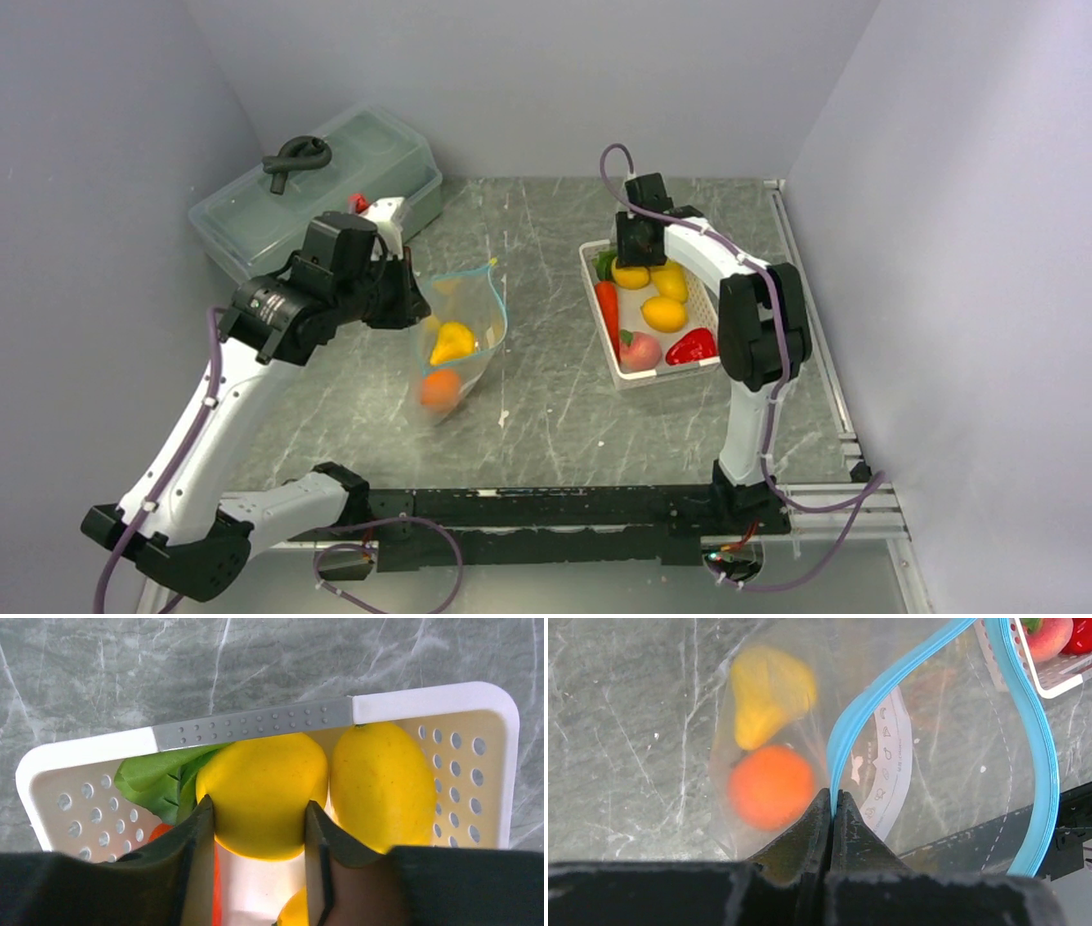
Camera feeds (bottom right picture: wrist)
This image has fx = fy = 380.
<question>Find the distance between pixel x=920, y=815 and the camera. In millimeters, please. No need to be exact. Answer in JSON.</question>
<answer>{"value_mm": 473}</answer>
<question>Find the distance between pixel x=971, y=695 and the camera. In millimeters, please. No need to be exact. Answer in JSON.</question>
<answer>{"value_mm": 465}</answer>
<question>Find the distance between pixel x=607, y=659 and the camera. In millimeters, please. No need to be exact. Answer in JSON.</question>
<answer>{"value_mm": 369}</answer>
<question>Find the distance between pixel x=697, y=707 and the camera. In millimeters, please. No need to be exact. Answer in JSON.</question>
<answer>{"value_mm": 394}</answer>
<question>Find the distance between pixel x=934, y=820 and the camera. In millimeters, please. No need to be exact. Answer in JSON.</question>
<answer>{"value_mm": 479}</answer>
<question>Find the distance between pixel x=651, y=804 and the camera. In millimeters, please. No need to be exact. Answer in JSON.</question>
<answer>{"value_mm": 399}</answer>
